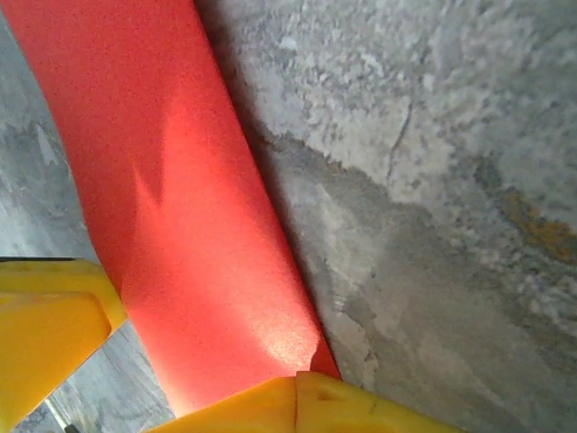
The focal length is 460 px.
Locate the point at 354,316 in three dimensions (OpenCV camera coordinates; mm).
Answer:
(11, 17, 75)

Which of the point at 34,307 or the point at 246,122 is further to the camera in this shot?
the point at 34,307

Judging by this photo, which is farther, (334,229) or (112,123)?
(112,123)

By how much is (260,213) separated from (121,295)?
0.093 metres

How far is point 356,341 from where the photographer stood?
0.077m

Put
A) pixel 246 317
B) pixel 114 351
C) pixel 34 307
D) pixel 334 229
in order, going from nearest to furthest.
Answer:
pixel 334 229, pixel 246 317, pixel 34 307, pixel 114 351

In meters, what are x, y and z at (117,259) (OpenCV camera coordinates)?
(-0.054, 0.014, 0.145)

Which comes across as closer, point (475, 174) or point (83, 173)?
point (475, 174)

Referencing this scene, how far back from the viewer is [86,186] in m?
0.146

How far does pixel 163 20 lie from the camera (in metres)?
0.084

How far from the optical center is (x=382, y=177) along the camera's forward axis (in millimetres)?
61

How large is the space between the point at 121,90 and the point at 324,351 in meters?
0.074

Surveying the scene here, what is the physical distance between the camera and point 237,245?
0.092 meters

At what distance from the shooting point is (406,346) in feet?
0.223

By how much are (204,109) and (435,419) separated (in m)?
0.065

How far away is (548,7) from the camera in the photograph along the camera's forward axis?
40 mm

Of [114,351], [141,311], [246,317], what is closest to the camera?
[246,317]

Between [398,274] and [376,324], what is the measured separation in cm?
1.1

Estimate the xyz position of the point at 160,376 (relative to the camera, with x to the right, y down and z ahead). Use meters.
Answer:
(-0.045, 0.056, 0.159)

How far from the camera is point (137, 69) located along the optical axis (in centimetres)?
9.7

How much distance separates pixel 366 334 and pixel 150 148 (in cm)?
6.4

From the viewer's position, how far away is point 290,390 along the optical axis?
8.1 cm
